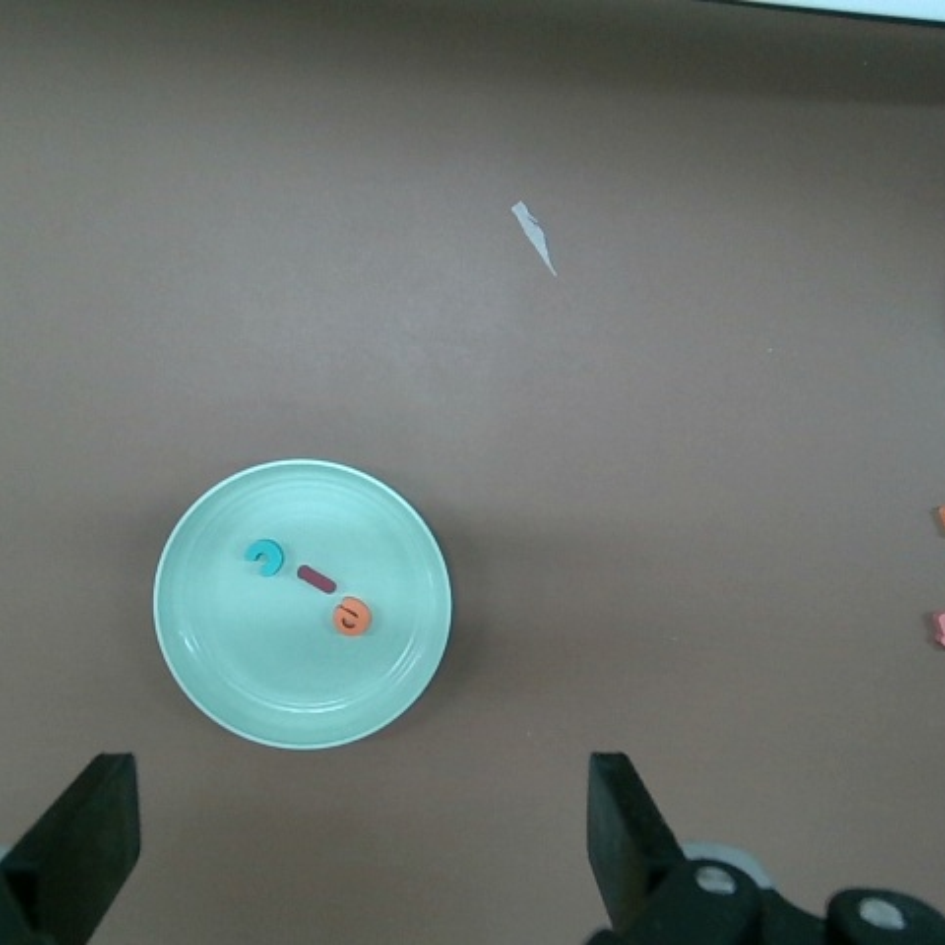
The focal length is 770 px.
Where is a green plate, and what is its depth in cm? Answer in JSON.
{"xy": [256, 648], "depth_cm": 52.9}
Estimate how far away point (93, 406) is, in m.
0.515
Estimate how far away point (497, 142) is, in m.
0.507
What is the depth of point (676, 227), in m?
0.516
